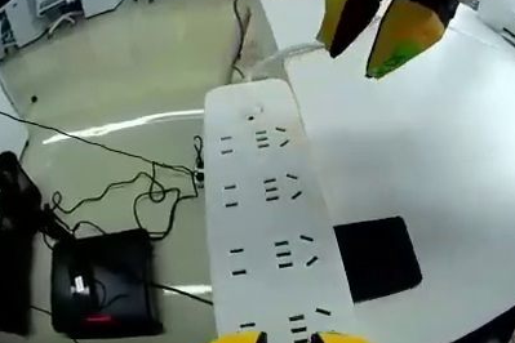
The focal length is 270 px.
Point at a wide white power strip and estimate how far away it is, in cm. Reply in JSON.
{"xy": [279, 277], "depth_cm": 14.0}
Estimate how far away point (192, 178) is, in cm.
105.2
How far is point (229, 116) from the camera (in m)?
0.196
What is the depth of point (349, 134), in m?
0.215
